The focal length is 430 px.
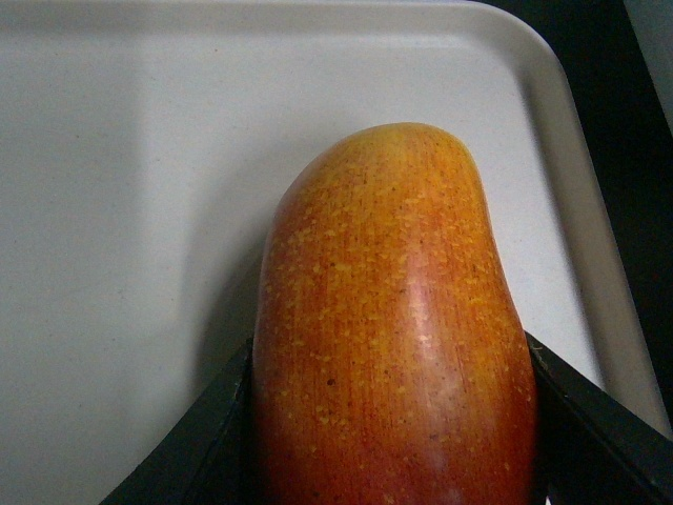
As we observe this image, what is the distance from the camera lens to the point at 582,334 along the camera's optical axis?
0.127m

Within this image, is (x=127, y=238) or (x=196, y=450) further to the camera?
(x=127, y=238)

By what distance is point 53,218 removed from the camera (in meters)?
0.113

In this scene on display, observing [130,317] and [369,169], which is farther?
[130,317]

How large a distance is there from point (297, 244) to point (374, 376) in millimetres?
27

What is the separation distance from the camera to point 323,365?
67mm

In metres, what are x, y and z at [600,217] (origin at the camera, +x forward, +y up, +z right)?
(0.123, 0.013, 0.074)

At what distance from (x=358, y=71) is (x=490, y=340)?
0.344ft

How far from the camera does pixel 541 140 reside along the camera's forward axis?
5.37 inches

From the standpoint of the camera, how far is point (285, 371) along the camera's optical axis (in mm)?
70

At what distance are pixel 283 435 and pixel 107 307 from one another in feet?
0.221

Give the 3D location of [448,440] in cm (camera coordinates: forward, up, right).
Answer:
(6.4, -2.7, 1.5)

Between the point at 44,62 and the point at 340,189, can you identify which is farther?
the point at 44,62

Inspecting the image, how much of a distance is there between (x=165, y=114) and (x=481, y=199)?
0.096m

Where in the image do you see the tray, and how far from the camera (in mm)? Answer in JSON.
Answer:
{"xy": [117, 210], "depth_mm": 116}

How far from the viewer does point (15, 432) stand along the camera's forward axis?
0.099 m

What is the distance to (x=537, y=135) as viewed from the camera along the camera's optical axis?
0.139 m

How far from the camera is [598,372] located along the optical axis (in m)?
0.119
